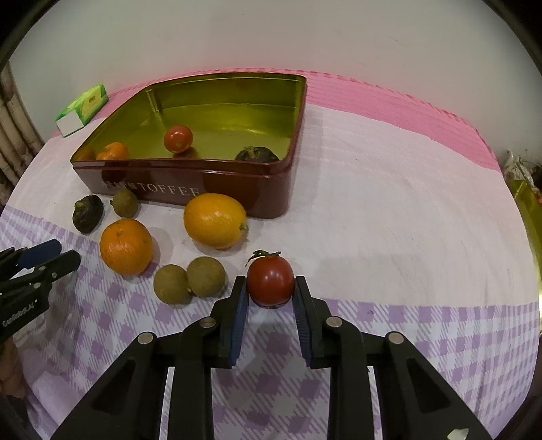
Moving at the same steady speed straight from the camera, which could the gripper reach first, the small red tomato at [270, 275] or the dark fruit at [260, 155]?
the small red tomato
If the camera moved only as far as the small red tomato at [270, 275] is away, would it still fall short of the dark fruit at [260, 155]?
yes
